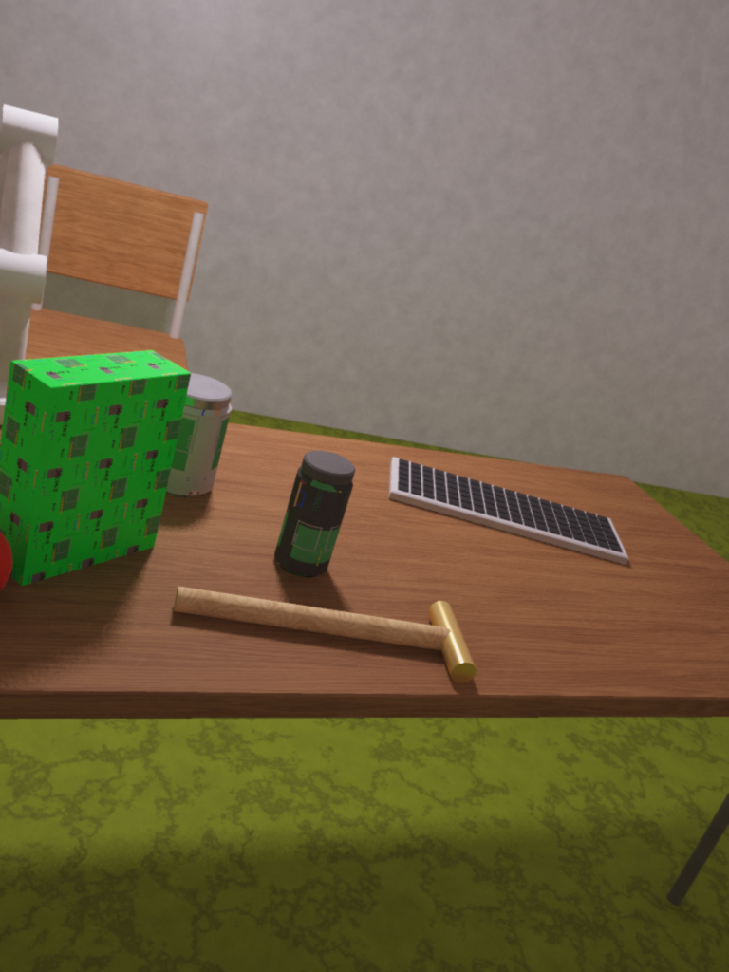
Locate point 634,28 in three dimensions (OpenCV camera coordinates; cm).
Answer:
(94.4, -159.8, 313.2)

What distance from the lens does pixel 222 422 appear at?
108.0cm

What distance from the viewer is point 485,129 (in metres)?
3.18

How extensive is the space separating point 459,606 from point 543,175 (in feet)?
8.68

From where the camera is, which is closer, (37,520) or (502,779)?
(37,520)

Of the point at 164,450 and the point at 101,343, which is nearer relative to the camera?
the point at 164,450

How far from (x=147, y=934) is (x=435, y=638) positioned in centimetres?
83.0

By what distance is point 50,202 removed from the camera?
7.689 ft

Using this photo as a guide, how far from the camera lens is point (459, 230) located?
3.33 metres

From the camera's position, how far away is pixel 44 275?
1.07m

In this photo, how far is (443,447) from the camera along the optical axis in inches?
147.72

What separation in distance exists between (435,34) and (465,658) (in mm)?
2687

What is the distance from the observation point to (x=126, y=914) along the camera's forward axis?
1.43m

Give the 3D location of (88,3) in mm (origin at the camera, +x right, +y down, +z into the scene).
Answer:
(-845, -1479, 2744)

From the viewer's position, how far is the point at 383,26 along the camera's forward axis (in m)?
2.95

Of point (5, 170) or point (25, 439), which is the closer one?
point (25, 439)

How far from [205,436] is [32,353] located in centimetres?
129.6
